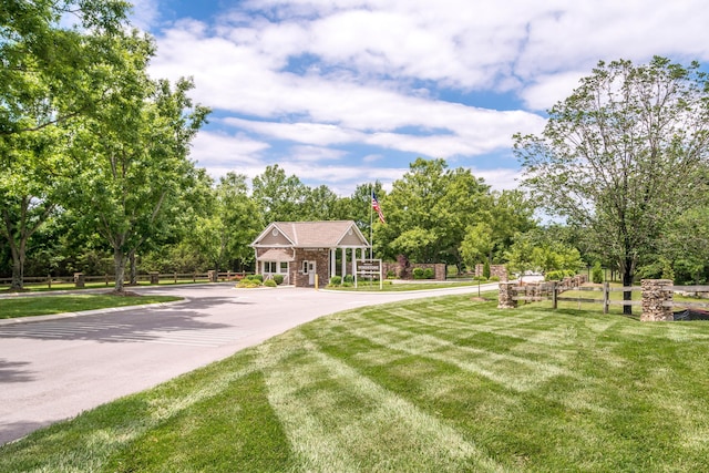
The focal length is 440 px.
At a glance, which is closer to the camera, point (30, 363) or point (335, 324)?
point (30, 363)

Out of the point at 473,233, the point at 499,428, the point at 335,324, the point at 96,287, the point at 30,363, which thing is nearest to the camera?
the point at 499,428

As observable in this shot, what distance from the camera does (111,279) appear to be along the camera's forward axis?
1572 inches

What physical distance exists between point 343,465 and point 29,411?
15.3 ft

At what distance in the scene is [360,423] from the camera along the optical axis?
16.7ft

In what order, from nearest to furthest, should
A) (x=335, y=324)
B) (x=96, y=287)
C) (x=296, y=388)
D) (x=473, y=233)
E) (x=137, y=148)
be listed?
(x=296, y=388) < (x=335, y=324) < (x=137, y=148) < (x=96, y=287) < (x=473, y=233)

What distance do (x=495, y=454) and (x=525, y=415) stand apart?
42.9 inches

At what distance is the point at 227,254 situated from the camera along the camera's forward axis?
2057 inches

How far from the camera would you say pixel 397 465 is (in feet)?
13.7

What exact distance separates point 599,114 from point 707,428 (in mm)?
14180

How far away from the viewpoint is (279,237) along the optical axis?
41.7 m

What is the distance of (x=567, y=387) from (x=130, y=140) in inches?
719

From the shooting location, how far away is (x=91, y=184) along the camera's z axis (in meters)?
20.6

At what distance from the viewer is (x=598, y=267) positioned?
4466 cm

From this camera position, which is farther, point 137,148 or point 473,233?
point 473,233

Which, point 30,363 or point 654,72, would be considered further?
point 654,72

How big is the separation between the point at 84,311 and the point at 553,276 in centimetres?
3178

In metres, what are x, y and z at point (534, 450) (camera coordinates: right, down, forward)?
(1.79, 2.12, 4.41)

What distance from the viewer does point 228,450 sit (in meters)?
4.47

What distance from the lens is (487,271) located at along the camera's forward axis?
45.7 m

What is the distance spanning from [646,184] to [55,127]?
24.2 metres

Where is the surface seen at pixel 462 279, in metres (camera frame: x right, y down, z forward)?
(11.97, 4.79, 49.28)

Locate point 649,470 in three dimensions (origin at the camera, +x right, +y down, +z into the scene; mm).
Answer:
(2690, 2130, 4051)
